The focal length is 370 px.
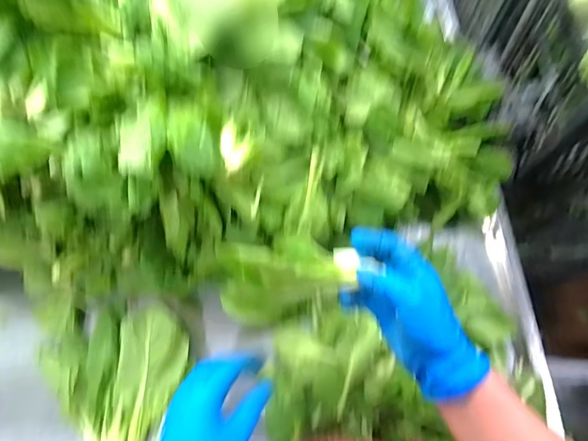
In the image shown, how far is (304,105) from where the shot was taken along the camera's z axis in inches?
18.36

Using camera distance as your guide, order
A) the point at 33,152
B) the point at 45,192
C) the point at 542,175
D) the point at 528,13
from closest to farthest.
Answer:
the point at 33,152
the point at 45,192
the point at 528,13
the point at 542,175

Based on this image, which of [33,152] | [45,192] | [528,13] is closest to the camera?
[33,152]

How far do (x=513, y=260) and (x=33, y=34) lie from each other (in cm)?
72.3

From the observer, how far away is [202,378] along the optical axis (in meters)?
0.36

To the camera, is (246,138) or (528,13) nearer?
(246,138)

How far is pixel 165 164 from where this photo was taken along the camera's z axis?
0.42 m

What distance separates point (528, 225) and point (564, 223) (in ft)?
0.25

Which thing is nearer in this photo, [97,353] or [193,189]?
[193,189]

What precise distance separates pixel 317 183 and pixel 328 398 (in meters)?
0.29

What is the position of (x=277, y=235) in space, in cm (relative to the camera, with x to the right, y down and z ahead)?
(-2.3, 2.1, 49.6)

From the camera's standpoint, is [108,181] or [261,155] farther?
[261,155]

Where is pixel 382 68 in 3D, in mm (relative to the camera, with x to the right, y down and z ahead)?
(142, -242, 595)

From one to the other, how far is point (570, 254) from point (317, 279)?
39.57 inches

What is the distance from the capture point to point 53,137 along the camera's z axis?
0.42 meters

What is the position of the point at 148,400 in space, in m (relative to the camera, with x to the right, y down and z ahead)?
(-0.197, 0.244, 0.507)

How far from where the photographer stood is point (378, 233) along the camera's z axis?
0.38 m

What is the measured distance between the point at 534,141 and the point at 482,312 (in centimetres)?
34.5

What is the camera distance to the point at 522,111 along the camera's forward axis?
2.244 ft

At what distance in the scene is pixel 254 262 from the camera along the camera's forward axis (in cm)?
33.2

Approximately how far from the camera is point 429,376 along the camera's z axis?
1.086ft

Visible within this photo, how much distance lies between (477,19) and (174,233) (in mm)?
856

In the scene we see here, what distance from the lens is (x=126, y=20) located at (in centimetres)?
50.1
